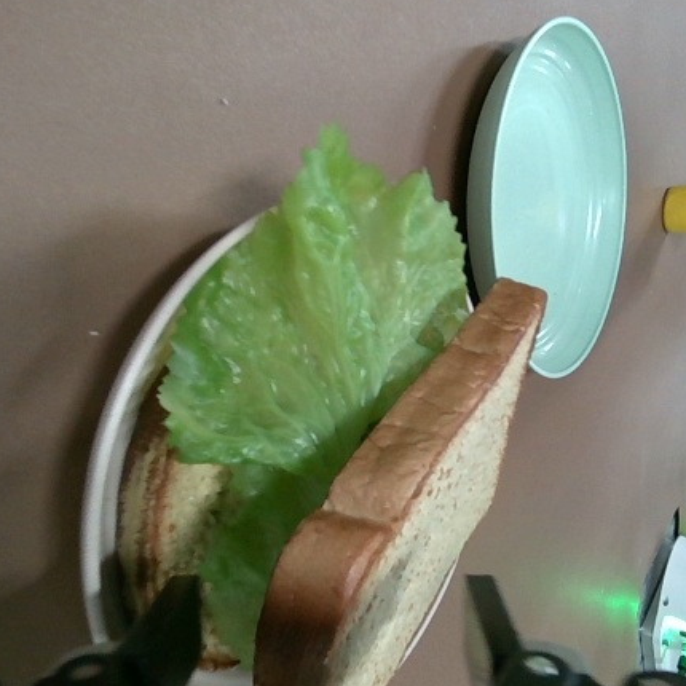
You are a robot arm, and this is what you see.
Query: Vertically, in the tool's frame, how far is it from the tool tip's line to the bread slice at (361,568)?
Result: Up 1.8 centimeters
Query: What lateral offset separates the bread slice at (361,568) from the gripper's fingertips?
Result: Right 0.8 centimeters
